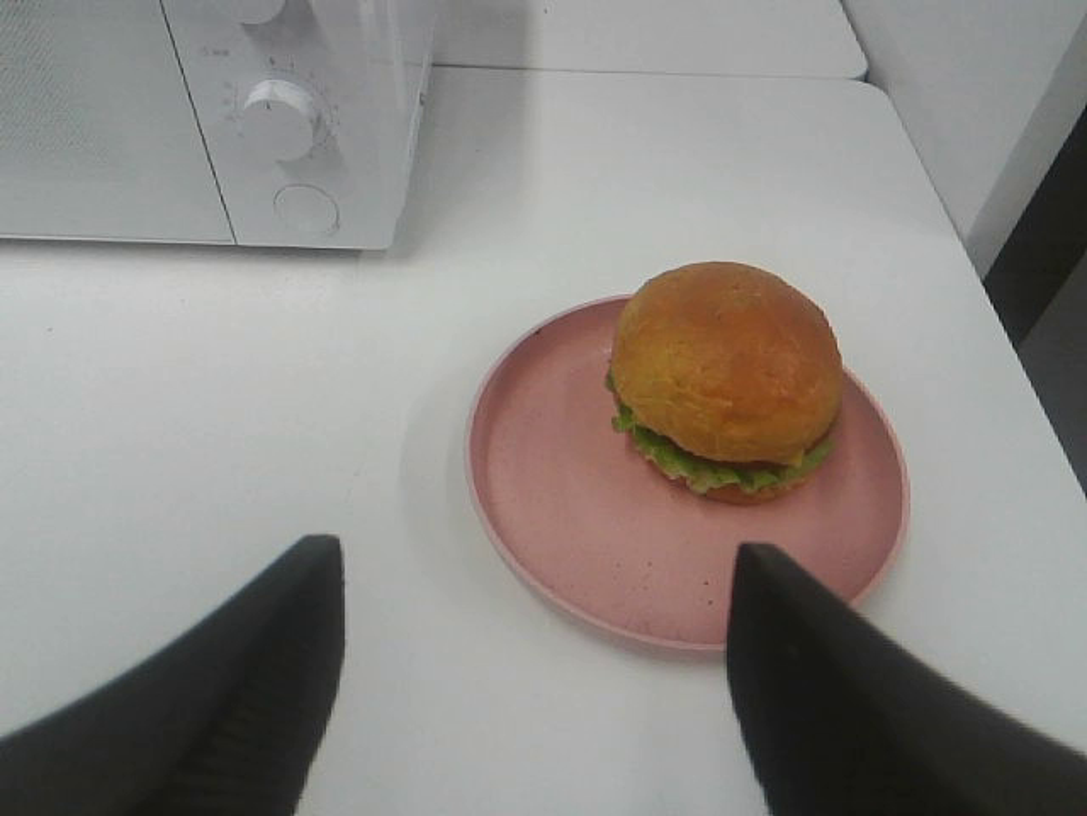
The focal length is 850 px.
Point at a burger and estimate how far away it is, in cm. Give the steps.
Location: (729, 379)
Edge pixels: (704, 496), (745, 266)
Apparent span = sqrt((745 - 704)^2 + (496 - 266)^2) = 234 px
Real span: about 10.5 cm
Depth = focal length * real span / apparent span = 850 * 10.5 / 234 = 38.1 cm
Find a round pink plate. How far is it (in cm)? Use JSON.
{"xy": [561, 485], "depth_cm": 40.5}
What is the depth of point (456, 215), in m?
0.558
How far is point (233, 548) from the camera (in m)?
0.404
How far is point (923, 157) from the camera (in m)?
0.605
